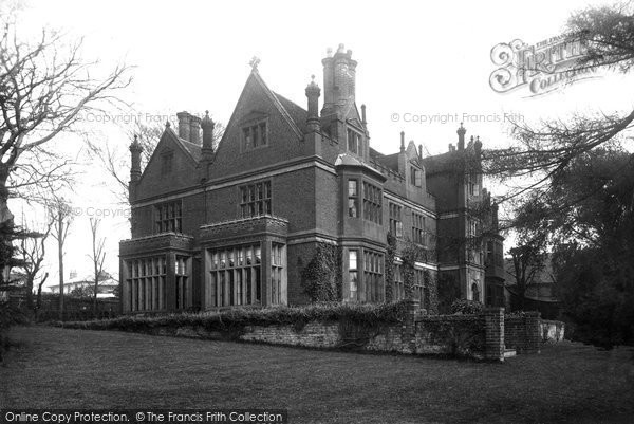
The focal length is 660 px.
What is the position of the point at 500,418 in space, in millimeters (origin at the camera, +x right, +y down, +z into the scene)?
(2826, 3177, 10180)

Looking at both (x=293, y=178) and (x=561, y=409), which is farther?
(x=293, y=178)

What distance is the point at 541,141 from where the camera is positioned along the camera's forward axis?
30.3 feet

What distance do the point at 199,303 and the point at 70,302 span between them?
61.3 ft

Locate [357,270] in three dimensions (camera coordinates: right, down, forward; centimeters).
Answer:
(164, 235, 2667)

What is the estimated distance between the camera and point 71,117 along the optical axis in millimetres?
17594

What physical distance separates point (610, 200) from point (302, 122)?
63.0 feet

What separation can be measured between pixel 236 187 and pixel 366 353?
36.5 feet

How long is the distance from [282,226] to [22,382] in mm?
15060

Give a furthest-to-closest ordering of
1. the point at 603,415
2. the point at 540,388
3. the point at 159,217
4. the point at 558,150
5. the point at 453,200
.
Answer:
the point at 453,200 → the point at 159,217 → the point at 540,388 → the point at 603,415 → the point at 558,150

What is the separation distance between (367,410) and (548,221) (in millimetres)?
3954

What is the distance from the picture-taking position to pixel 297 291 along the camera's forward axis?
2527cm

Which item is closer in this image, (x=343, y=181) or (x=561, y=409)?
(x=561, y=409)

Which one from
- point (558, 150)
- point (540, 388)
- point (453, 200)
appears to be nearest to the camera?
point (558, 150)

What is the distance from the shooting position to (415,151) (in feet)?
122

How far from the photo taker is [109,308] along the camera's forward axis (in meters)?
43.3

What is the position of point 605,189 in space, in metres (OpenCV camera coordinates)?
(3.78, -0.29, 8.63)

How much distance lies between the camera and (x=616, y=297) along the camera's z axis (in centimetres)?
741

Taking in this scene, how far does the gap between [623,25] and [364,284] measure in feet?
63.3

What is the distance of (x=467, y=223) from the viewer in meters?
10.8

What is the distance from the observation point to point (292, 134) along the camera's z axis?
26219mm

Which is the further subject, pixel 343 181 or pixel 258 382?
pixel 343 181

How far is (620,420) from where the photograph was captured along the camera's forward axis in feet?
33.6
